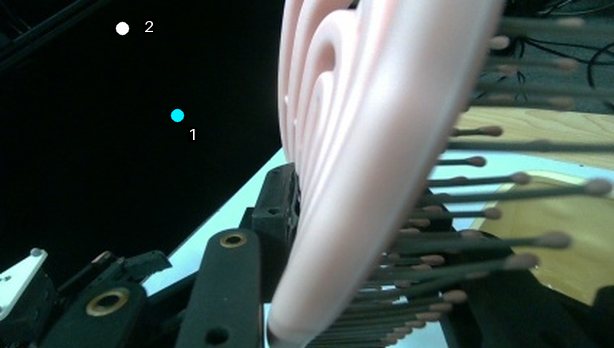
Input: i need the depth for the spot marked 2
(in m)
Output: Around 0.812 m
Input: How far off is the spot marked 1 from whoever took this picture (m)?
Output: Around 0.945 m
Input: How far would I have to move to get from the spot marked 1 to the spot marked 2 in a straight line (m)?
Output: Around 0.258 m
